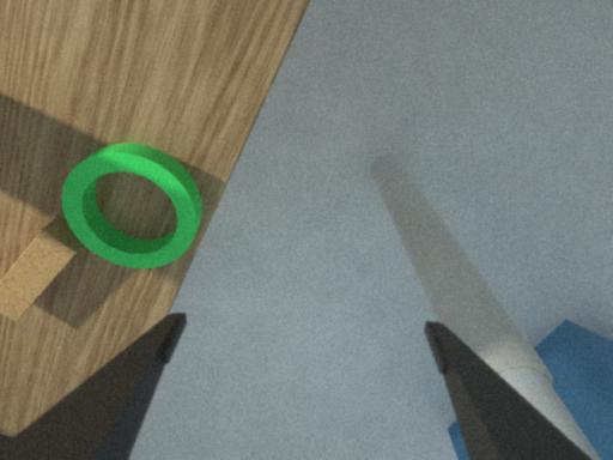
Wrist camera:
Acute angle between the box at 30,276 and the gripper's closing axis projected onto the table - 46°
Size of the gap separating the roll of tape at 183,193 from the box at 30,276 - 9 mm
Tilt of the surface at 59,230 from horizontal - 90°
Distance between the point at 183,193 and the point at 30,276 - 164 mm
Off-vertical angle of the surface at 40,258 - 90°
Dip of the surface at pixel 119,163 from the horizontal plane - 0°
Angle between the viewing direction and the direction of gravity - 29°
